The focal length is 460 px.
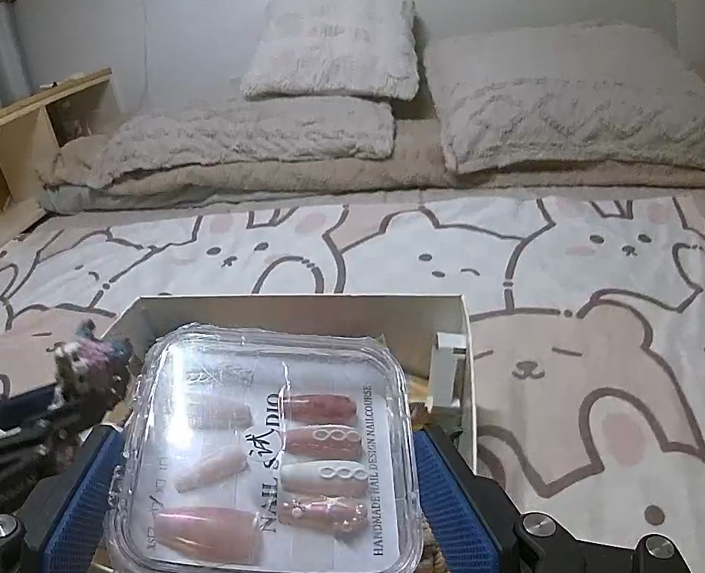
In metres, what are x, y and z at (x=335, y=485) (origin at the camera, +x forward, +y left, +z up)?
(0.103, 0.003, -0.047)

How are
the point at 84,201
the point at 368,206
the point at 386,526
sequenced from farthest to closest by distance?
the point at 84,201 > the point at 368,206 > the point at 386,526

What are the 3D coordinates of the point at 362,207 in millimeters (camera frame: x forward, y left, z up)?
(756, -18, 129)

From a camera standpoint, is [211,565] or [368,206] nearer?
[211,565]

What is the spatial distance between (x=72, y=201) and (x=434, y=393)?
0.970 m

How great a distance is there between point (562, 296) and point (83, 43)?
1468 mm

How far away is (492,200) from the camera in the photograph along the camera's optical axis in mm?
729

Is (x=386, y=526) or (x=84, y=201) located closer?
(x=386, y=526)

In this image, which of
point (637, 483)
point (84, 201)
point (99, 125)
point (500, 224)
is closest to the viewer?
point (637, 483)

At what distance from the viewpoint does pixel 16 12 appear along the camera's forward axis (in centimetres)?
105.0

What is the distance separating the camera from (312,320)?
39.3 cm

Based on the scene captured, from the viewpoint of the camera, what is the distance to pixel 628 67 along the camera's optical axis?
78.8 cm

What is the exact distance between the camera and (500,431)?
0.378 m

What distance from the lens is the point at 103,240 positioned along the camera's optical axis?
0.802 m

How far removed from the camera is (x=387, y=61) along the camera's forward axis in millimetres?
913

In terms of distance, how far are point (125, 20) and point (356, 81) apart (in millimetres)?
780

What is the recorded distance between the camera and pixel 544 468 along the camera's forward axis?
33.8 cm

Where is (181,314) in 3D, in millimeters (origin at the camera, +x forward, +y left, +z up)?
(415, 160, -26)

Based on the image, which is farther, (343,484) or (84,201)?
(84,201)

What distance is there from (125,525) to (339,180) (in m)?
0.809

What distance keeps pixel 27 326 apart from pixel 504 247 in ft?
2.384

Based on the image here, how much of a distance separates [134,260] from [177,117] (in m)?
0.377

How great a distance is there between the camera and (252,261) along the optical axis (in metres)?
0.678
